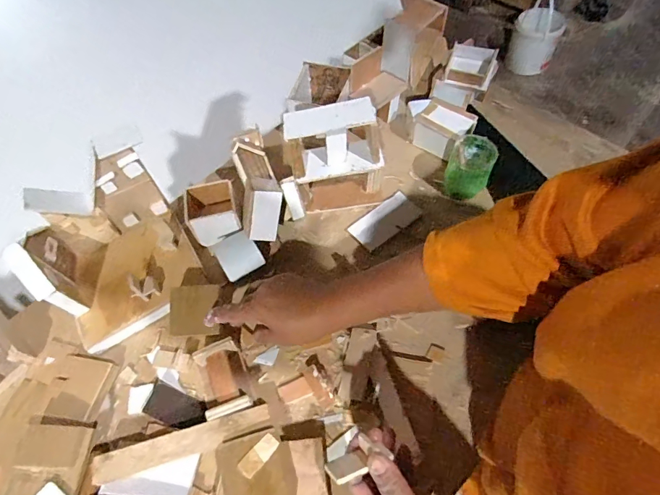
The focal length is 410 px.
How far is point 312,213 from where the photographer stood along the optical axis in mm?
588

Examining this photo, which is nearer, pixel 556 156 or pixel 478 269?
pixel 478 269

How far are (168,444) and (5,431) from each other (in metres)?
0.211

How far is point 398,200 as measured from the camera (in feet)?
1.935

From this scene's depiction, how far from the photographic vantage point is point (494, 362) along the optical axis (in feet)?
1.568

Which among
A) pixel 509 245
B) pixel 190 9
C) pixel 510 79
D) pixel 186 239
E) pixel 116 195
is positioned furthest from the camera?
pixel 510 79

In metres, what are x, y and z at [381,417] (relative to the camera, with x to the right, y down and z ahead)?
(0.053, 0.181, 0.435)

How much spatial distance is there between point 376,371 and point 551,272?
0.675 feet

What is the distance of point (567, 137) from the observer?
0.632 meters

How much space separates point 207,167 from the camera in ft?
3.255

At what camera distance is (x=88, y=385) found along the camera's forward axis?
1.488ft

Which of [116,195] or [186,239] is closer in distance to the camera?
[116,195]

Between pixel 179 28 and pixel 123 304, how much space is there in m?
0.891

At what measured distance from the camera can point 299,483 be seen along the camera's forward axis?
1.307 ft

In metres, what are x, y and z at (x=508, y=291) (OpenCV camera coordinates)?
(0.157, 0.039, 0.374)

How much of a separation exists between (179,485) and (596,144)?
70.8 cm

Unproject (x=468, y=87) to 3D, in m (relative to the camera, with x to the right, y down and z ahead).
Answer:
(0.196, -0.229, 0.596)

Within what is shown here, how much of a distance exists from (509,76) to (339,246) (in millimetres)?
1856

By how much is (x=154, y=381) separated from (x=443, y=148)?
501mm

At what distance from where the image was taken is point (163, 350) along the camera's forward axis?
49.1 cm

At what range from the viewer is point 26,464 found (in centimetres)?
38.8

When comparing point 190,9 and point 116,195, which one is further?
point 190,9

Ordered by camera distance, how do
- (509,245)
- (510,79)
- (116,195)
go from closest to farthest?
(509,245) → (116,195) → (510,79)
